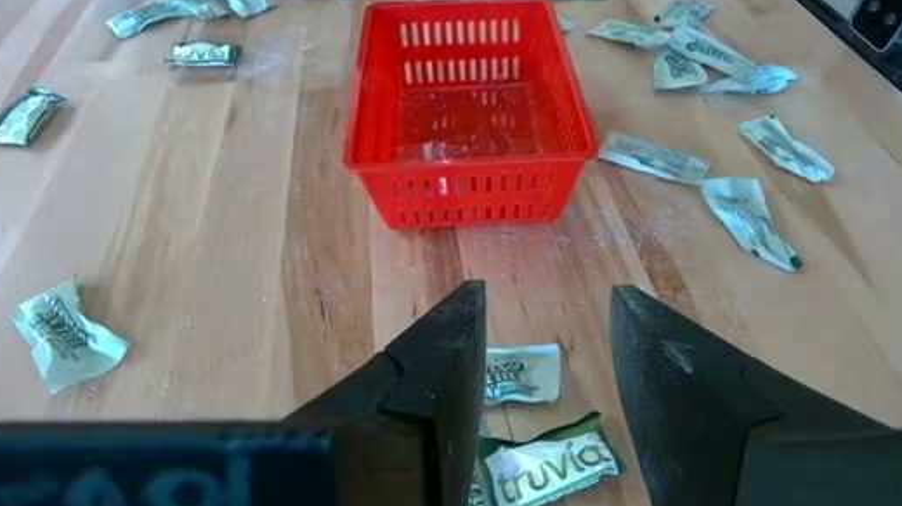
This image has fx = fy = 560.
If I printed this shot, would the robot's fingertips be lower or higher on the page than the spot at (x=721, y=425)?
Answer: Higher.
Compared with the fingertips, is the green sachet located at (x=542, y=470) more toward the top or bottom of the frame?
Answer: Bottom.
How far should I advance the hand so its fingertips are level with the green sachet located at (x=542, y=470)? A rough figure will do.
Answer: About 6 centimeters.
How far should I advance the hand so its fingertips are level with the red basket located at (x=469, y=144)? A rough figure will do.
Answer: About 23 centimeters.
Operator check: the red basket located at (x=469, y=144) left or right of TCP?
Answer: Left.
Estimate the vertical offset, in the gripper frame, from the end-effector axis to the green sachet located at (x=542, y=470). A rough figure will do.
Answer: 10 centimeters down.
